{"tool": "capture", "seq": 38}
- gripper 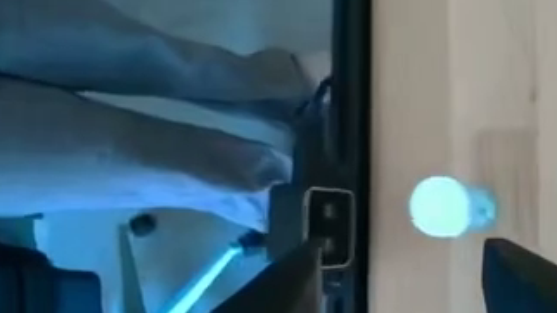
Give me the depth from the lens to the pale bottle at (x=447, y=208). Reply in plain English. From the viewpoint of this photo, the pale bottle at (x=447, y=208) is 9.3 in away.
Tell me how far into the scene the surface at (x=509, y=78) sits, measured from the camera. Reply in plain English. The depth at the surface at (x=509, y=78) is 11.1 in.
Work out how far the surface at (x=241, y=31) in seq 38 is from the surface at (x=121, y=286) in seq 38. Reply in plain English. Measured in 3D, the distance from the surface at (x=241, y=31) in seq 38 to the surface at (x=121, y=286) in seq 38 is 28.2 in.
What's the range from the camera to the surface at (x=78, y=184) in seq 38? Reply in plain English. The surface at (x=78, y=184) in seq 38 lies at roughly 31.4 in from the camera.
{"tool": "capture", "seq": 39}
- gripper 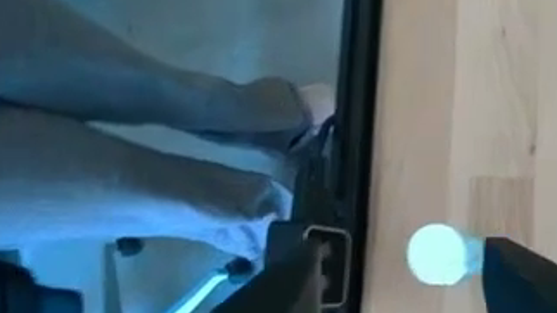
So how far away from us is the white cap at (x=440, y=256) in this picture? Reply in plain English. The range from the camera to the white cap at (x=440, y=256) is 9.5 in.
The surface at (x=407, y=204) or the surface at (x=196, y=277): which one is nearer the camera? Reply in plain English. In the comparison between the surface at (x=407, y=204) and the surface at (x=196, y=277), the closer to the camera is the surface at (x=407, y=204).
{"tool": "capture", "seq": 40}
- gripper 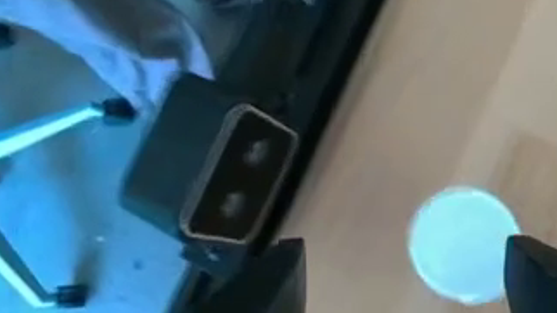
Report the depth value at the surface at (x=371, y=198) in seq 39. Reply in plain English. In camera coordinates, the surface at (x=371, y=198) in seq 39 has a depth of 13.1 in.
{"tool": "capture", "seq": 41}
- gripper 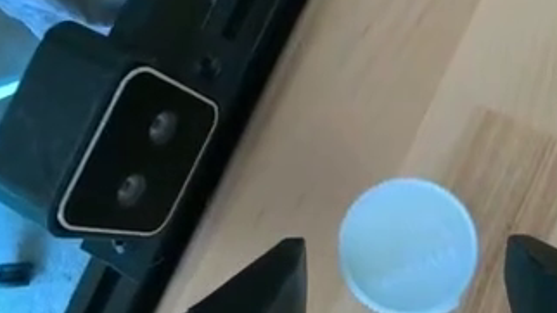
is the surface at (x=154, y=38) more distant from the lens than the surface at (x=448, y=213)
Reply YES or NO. YES
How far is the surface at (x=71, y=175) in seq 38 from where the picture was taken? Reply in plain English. The surface at (x=71, y=175) in seq 38 is at a depth of 30.9 in.
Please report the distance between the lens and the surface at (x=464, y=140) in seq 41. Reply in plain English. Relative to the camera, the surface at (x=464, y=140) in seq 41 sits at a depth of 6.3 in.
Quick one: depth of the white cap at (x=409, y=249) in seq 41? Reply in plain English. Looking through the camera, the white cap at (x=409, y=249) in seq 41 is about 4.1 in away.
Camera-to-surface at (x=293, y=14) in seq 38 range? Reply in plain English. The surface at (x=293, y=14) in seq 38 appears at a camera distance of 54.5 in.
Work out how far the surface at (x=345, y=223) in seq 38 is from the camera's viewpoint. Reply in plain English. The surface at (x=345, y=223) in seq 38 has a depth from the camera of 12.1 in.
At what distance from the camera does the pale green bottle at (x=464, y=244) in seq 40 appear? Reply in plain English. From where the picture was taken, the pale green bottle at (x=464, y=244) in seq 40 is about 5.1 in away.
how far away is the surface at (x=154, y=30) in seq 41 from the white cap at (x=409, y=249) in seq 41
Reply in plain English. distance from the white cap at (x=409, y=249) in seq 41 to the surface at (x=154, y=30) in seq 41 is roughly 3.4 in
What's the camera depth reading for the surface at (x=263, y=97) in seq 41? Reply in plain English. The camera sees the surface at (x=263, y=97) in seq 41 at a depth of 7.1 in.
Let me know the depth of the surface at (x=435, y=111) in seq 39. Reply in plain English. The surface at (x=435, y=111) in seq 39 lies at roughly 12.5 in from the camera.
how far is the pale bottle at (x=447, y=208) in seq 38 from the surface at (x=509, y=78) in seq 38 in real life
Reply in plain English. In the real scene, the surface at (x=509, y=78) in seq 38 and the pale bottle at (x=447, y=208) in seq 38 are separated by 3.6 in, point to point.
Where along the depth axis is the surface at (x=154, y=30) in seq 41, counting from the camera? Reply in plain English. The surface at (x=154, y=30) in seq 41 appears at a camera distance of 5.8 in.
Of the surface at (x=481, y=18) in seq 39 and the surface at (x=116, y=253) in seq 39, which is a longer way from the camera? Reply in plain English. Comparing the surface at (x=116, y=253) in seq 39 and the surface at (x=481, y=18) in seq 39, the more distant object is the surface at (x=116, y=253) in seq 39.
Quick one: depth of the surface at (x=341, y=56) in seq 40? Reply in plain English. The surface at (x=341, y=56) in seq 40 sits 8.2 in from the camera.
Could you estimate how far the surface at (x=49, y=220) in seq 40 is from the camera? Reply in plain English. From where the picture was taken, the surface at (x=49, y=220) in seq 40 is about 48.5 in away.
